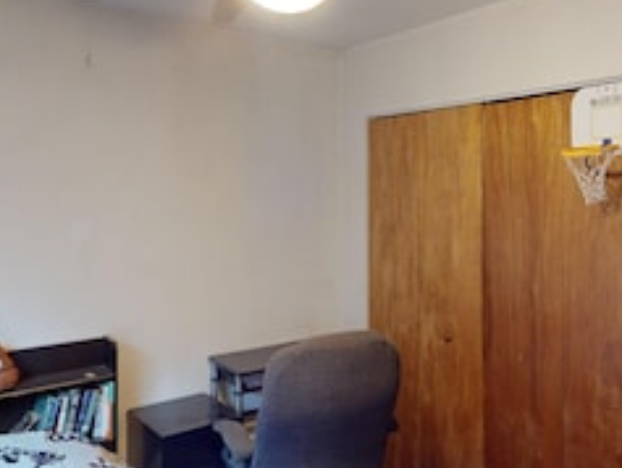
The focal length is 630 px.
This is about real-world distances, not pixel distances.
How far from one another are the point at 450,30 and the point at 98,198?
5.73 feet

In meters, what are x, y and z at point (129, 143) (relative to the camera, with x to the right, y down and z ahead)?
(-0.77, -0.40, 3.12)

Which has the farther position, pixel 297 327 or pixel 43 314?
pixel 297 327

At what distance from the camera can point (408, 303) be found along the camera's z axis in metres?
3.22

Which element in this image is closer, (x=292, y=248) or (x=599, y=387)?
(x=599, y=387)

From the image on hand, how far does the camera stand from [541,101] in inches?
97.7

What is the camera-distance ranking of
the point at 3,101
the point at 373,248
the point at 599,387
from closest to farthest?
the point at 599,387 < the point at 3,101 < the point at 373,248

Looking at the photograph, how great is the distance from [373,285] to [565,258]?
4.19ft

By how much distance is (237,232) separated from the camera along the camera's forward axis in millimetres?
3391

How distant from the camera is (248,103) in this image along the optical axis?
11.2 ft

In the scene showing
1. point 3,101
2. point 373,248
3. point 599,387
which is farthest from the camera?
point 373,248

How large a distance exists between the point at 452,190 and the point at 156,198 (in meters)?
1.38

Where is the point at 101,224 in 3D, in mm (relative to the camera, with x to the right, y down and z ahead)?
(-875, -28, 3050)

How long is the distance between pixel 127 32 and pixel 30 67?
0.43 meters

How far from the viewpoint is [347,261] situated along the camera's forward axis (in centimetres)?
367

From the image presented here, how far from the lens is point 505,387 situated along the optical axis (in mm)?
2665

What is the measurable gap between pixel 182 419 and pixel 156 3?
1.81 meters

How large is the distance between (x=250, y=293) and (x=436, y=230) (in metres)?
1.04

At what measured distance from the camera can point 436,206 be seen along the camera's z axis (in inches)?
120

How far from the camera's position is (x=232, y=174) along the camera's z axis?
11.1 ft

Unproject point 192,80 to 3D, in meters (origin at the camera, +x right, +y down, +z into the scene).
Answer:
(-0.52, -0.73, 3.27)

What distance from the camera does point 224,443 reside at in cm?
258
